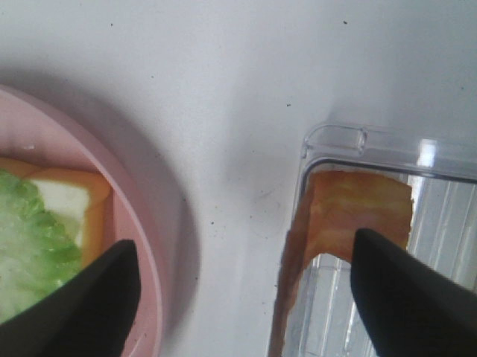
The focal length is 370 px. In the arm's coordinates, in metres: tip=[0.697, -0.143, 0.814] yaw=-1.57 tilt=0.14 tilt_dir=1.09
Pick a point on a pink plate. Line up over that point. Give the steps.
Pink plate: at (39, 135)
Going straight down, the gripper lands at: (253, 182)
Gap right in the image ≈ -0.112 m
Gap up in the image ≈ 0.021 m
Image right, in the arm's axes = (cos(yaw), sin(yaw)) = (cos(-1.57), sin(-1.57)) = (0.001, -1.000)
Image up, in the arm's axes = (-sin(yaw), cos(yaw)) = (1.000, 0.001)
Move = gap right × image right + gap up × image up = -0.112 × (0.001, -1.000) + 0.021 × (1.000, 0.001) = (0.021, 0.112) m
Target = tip + move = (0.697, -0.143) + (0.021, 0.112) = (0.718, -0.031) m
Length of the move = √(0.021² + 0.112²) = 0.114 m
Lined up before moving (within 0.02 m)? 0.114 ≥ 0.02, so no
